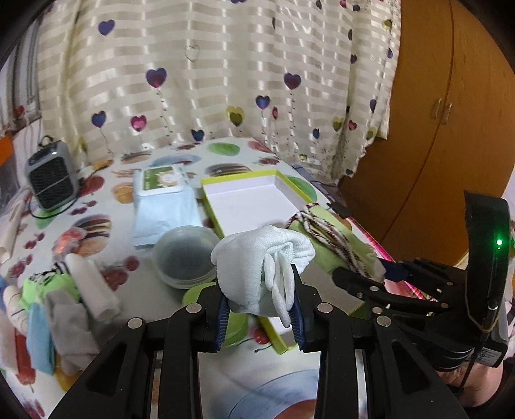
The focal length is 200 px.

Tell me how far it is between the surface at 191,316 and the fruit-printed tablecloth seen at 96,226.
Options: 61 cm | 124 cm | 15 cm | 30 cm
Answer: 30 cm
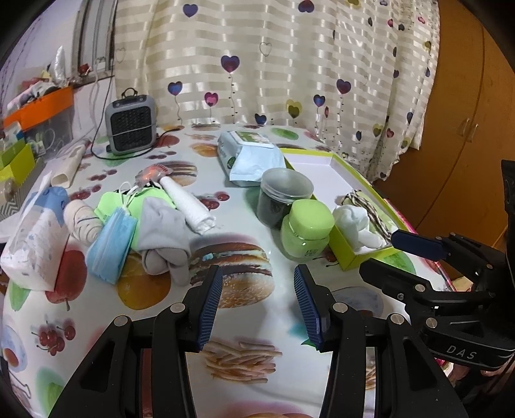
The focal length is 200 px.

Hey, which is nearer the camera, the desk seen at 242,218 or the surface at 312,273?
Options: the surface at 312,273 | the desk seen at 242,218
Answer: the surface at 312,273
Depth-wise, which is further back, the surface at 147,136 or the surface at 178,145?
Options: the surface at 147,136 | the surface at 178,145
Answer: the surface at 178,145
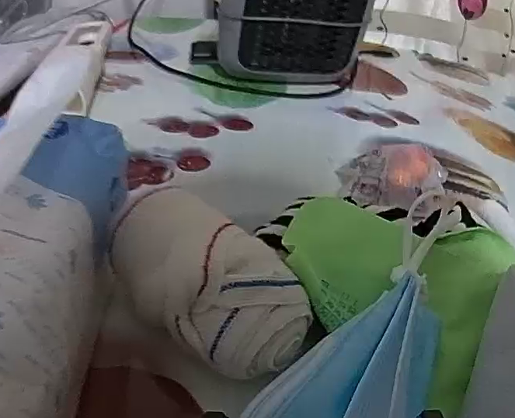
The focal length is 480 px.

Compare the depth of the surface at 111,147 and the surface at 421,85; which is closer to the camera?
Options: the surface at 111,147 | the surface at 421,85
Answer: the surface at 111,147
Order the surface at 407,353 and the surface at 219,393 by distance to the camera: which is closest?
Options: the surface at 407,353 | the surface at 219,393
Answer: the surface at 407,353
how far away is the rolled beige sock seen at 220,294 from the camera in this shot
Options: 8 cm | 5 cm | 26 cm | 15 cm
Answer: 15 cm
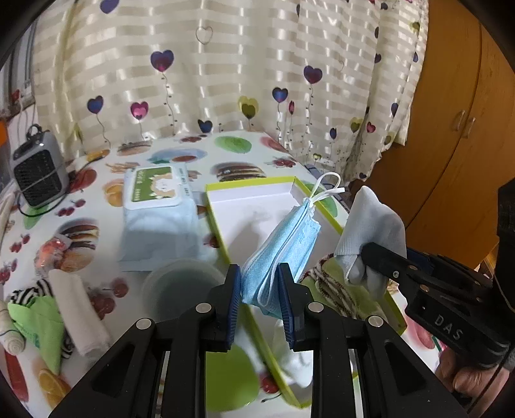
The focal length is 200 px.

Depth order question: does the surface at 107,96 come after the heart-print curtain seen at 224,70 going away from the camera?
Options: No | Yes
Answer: No
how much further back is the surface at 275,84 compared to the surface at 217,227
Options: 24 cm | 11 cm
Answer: 24 cm
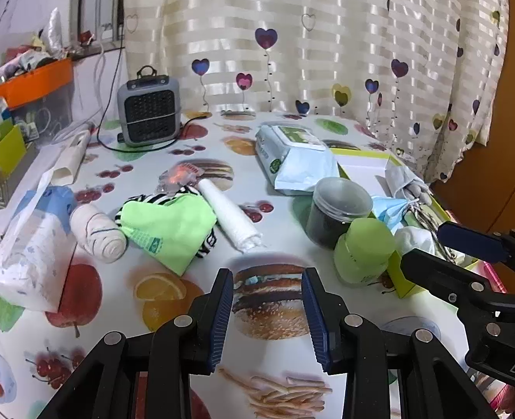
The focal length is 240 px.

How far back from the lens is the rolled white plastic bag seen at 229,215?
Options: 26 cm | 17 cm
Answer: 26 cm
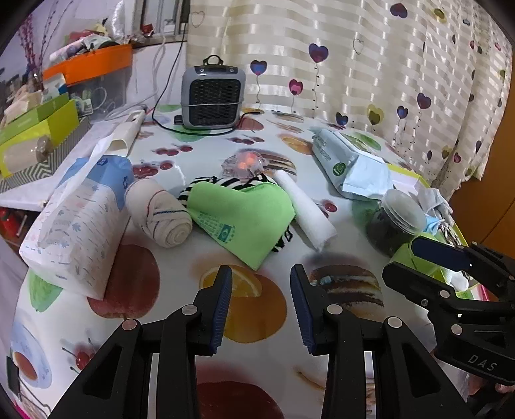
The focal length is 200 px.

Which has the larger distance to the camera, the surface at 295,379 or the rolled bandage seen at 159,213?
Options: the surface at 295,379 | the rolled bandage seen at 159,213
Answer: the rolled bandage seen at 159,213
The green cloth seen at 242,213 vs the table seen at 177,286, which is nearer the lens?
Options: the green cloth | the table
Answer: the table
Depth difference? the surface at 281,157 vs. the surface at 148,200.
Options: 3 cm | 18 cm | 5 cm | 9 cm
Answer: 18 cm
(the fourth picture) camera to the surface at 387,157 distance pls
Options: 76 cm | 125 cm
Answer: 76 cm
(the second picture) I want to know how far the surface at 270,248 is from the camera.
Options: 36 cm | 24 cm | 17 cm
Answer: 24 cm
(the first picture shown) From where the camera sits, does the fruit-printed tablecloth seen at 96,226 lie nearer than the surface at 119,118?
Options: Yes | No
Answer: Yes
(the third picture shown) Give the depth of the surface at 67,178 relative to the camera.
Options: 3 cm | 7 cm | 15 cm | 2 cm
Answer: 15 cm
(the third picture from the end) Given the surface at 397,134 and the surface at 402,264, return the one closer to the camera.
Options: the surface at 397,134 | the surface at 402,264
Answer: the surface at 402,264
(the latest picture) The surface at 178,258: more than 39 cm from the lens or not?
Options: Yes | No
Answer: No
